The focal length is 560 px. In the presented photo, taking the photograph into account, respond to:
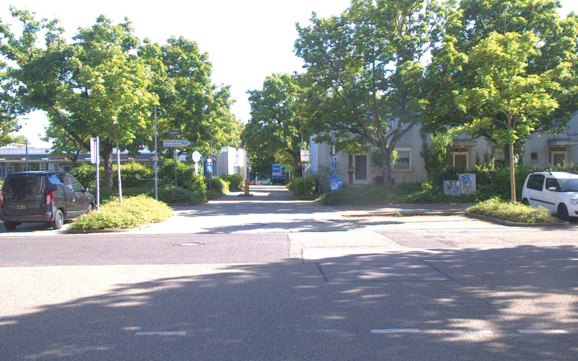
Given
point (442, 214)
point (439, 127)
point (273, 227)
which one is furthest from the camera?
point (439, 127)

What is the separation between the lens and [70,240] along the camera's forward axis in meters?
14.6

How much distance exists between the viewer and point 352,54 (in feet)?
94.5

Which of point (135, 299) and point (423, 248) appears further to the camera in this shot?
point (423, 248)

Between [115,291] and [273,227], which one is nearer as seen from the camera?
[115,291]

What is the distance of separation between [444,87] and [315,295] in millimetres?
21602

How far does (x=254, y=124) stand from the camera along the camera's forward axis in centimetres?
6054

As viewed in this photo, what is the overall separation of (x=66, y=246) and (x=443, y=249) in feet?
27.8

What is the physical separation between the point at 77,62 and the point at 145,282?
640 inches

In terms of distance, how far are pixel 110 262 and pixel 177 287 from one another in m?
3.08

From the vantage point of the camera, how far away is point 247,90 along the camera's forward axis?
2417 inches

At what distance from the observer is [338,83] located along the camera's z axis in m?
28.0

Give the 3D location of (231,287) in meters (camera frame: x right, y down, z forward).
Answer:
(-0.77, 1.39, 7.63)

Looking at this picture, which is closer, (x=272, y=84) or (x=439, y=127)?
(x=439, y=127)

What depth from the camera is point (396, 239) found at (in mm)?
13469

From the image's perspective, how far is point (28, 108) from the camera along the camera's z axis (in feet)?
80.9

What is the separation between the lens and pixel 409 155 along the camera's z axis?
1477 inches

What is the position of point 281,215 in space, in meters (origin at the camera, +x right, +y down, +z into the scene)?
(-0.30, 1.26, 21.16)

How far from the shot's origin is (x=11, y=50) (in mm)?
26109

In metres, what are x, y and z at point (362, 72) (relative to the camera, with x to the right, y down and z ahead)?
(3.94, -5.47, 29.54)

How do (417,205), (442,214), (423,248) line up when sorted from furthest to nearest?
(417,205)
(442,214)
(423,248)

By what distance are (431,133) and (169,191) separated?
19.0 metres

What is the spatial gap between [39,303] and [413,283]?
193 inches
